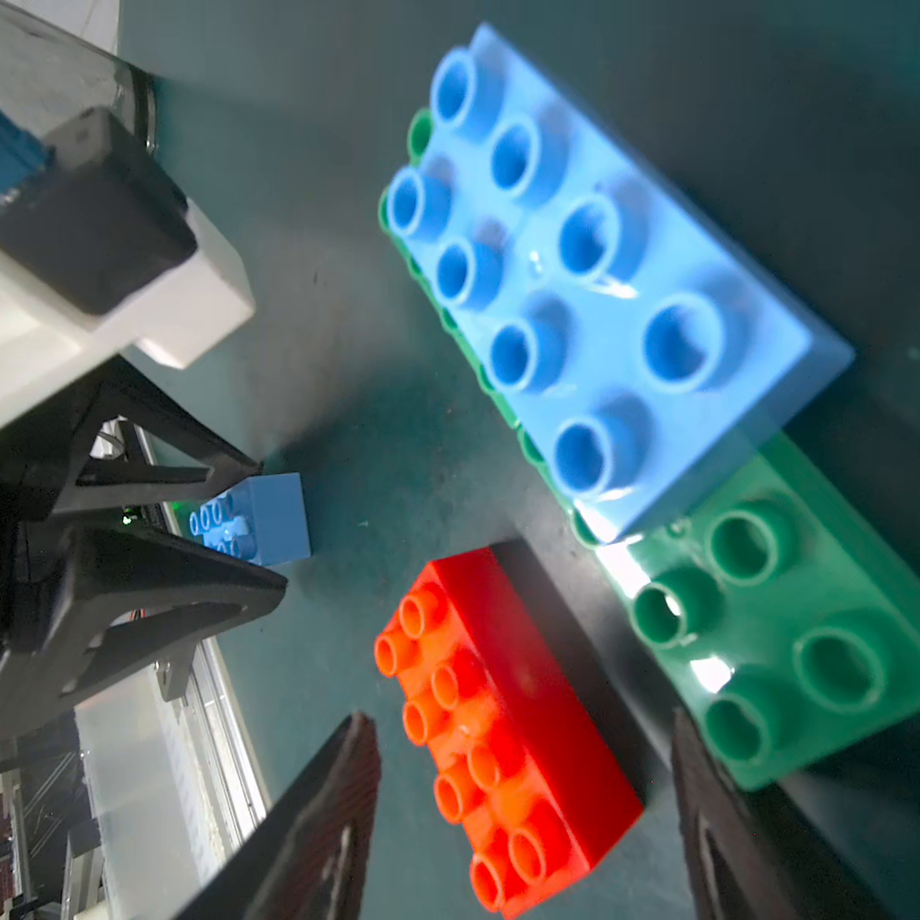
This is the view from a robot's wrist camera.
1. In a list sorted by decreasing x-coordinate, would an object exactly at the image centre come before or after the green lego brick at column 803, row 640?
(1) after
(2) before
(1) after
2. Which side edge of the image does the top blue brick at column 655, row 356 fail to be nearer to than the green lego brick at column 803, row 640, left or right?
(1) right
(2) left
(1) right
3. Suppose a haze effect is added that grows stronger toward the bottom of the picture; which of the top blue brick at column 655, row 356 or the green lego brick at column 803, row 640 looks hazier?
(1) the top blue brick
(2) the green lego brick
(2) the green lego brick
